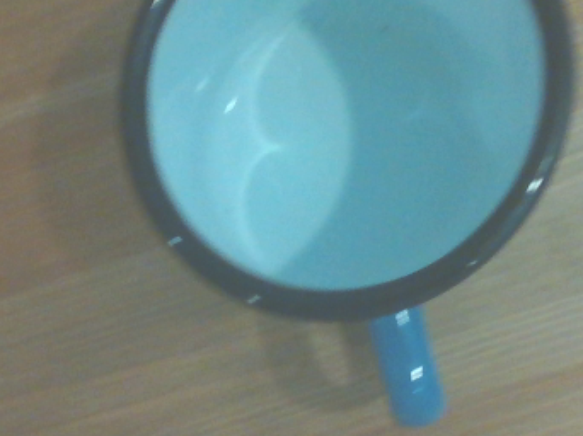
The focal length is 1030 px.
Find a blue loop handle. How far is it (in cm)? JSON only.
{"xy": [406, 368], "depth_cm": 26.3}
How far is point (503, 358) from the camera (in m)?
0.281
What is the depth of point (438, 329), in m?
0.282
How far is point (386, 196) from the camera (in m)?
0.282
